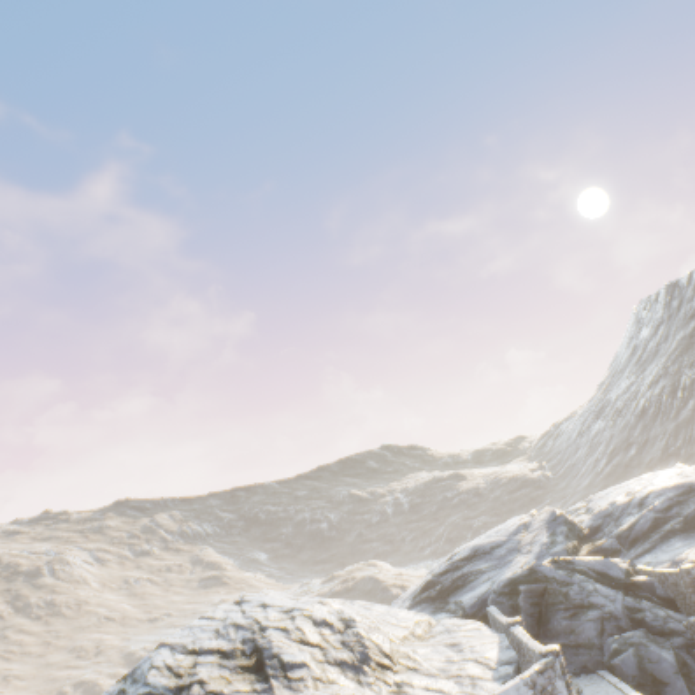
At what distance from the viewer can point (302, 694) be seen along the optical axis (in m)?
18.9

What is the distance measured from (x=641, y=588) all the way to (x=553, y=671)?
39.7 ft

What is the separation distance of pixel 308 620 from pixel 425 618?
920 cm

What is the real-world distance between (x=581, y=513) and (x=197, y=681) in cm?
3092

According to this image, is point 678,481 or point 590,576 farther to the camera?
point 678,481

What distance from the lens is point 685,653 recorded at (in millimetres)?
23504

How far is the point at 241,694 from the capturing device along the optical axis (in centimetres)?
2000

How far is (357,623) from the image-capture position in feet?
83.1

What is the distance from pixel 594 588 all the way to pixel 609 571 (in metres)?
1.79

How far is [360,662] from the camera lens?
22.5 metres

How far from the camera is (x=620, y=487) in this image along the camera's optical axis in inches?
1644

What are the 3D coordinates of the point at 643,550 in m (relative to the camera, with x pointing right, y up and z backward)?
(18.12, -12.47, -32.52)

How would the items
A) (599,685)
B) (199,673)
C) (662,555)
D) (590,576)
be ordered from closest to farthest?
(199,673) < (599,685) < (590,576) < (662,555)

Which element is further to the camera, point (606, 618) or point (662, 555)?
point (662, 555)

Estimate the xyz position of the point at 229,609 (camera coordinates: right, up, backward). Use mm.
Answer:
(-5439, -12710, -27877)

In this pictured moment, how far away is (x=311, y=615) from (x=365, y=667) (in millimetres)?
4447

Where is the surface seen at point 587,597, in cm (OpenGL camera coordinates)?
(1171, -1220, -2617)

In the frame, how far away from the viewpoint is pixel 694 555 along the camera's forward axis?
1134 inches

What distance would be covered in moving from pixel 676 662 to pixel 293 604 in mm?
17538

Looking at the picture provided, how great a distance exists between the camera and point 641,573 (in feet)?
94.9

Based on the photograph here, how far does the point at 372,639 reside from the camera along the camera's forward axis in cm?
2437

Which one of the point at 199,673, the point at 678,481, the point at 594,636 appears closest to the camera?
the point at 199,673

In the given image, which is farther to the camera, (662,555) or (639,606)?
(662,555)
